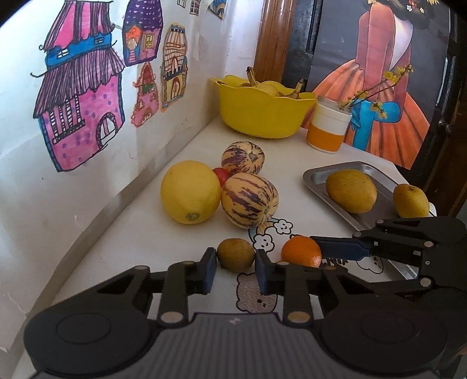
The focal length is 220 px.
Q: would the yellow fruit near (190, 187) be more than 4 inches across
A. Yes B. No
A: B
Q: Please tell me the depth of the yellow fruit near (190, 187) as seen from the camera.
A. 6.8 inches B. 10.4 inches C. 4.5 inches D. 15.9 inches
A: A
Q: Depth estimate for the yellow bowl, please.
A. 3.7 inches B. 13.7 inches C. 1.9 inches D. 7.1 inches
A: B
